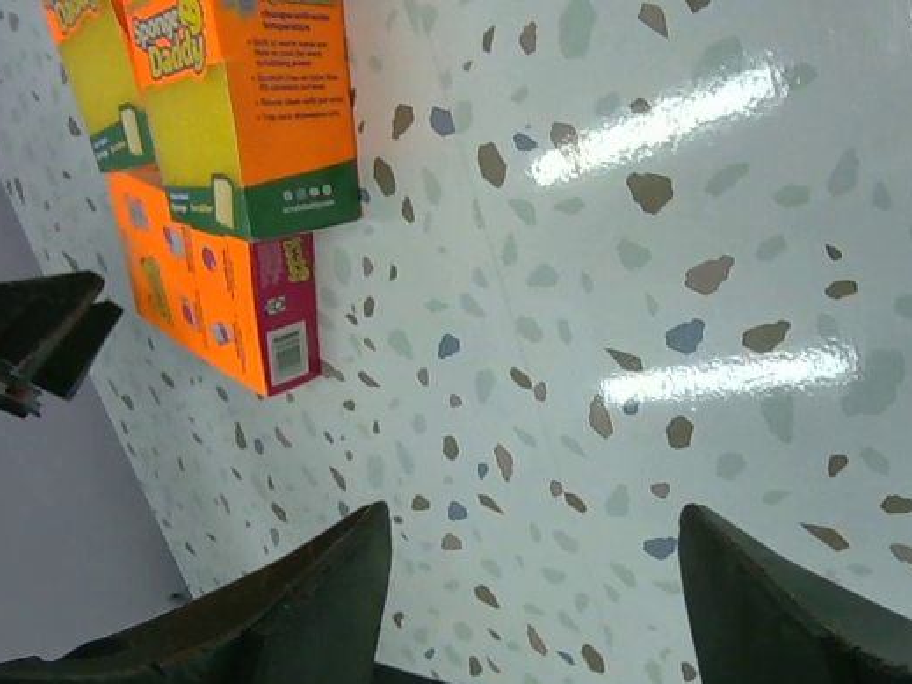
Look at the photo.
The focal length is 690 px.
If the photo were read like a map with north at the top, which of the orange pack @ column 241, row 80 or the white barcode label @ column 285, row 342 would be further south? the white barcode label
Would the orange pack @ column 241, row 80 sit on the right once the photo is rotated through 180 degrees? yes
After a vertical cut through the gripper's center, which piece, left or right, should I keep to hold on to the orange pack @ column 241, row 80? left
